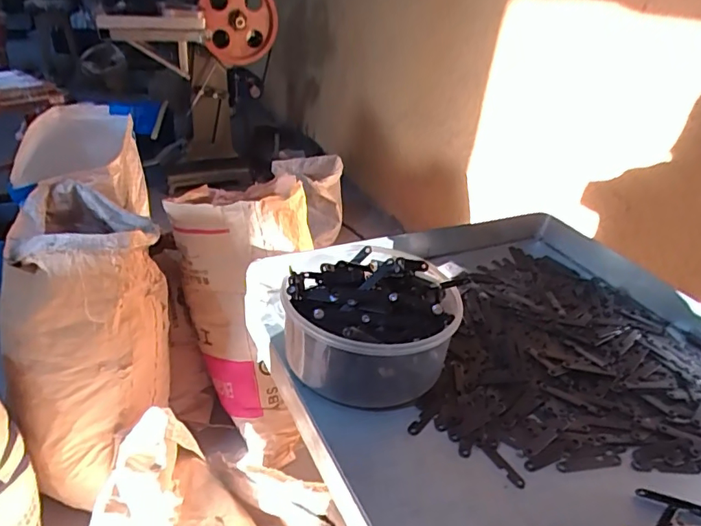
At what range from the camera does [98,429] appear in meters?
1.054

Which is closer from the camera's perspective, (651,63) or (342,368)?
(342,368)

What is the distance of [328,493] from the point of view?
0.893 metres

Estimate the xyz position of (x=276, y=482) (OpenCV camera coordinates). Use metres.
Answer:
(-0.140, 0.415, 0.960)

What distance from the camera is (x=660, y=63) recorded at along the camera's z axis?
145.6 cm

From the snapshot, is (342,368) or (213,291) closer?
(342,368)

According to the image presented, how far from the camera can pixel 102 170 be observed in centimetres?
126.1

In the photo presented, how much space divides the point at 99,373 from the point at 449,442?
0.866 m

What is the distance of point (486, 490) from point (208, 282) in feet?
3.314

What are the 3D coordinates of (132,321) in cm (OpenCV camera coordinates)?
(-44.8, 12.0, 104.5)

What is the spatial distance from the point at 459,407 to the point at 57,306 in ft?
2.724

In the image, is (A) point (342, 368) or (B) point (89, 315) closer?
(A) point (342, 368)

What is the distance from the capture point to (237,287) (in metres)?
1.231

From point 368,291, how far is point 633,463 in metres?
0.235

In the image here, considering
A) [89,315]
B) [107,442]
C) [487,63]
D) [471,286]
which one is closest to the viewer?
[471,286]

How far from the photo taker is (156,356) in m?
1.139

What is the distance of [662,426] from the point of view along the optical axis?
1.328ft

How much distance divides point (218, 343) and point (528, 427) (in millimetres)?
1021

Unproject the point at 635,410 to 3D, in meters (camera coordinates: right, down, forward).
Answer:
(0.236, 0.122, 0.421)

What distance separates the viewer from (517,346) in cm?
48.0

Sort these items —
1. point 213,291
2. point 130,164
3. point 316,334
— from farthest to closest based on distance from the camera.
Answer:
point 130,164, point 213,291, point 316,334

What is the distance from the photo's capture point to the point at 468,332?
1.607 ft

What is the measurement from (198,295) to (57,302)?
38.1 centimetres
